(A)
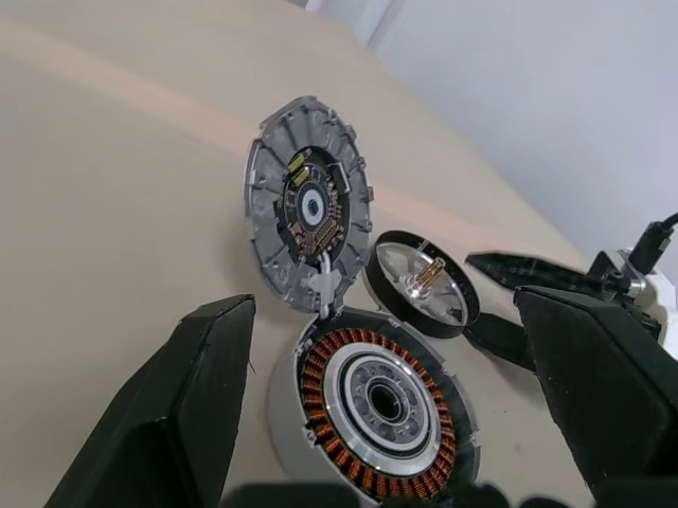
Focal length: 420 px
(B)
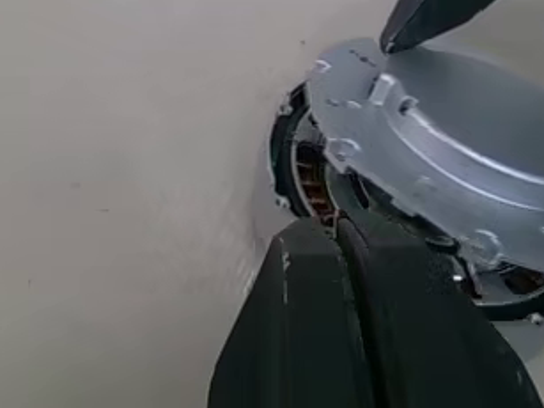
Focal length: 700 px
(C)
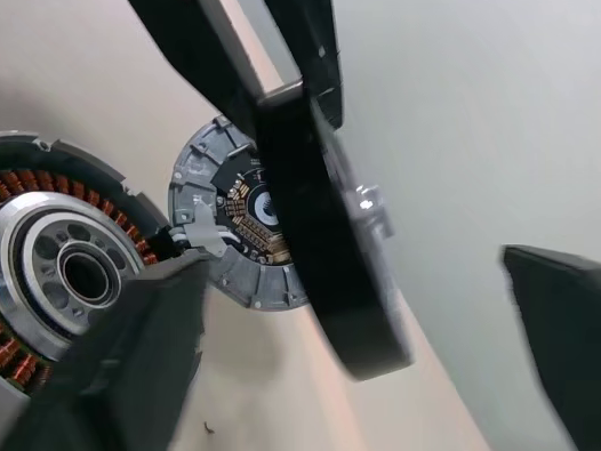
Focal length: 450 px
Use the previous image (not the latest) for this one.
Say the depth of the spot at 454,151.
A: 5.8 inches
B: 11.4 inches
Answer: A
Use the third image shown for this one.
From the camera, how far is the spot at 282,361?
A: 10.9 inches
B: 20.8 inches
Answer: A
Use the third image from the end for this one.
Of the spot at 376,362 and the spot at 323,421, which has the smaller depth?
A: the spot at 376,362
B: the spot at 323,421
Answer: B
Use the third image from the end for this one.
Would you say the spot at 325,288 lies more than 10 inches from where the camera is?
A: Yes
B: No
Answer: B
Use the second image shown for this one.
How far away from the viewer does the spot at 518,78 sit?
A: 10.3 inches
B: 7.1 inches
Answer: B
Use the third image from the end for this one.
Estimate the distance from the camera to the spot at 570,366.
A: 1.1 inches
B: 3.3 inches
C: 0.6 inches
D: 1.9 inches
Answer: B
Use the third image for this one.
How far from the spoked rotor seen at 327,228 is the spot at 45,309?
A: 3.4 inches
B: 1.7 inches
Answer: A
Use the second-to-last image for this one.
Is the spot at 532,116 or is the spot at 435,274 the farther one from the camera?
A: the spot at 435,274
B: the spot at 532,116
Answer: B
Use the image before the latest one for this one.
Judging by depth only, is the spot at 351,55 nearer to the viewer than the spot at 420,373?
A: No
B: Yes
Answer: A
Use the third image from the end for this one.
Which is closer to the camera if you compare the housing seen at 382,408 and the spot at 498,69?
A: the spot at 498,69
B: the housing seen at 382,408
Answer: B
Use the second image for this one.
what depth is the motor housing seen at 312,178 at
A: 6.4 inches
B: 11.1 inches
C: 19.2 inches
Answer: A
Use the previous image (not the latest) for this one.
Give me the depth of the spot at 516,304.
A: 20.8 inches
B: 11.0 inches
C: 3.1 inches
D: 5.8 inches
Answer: D
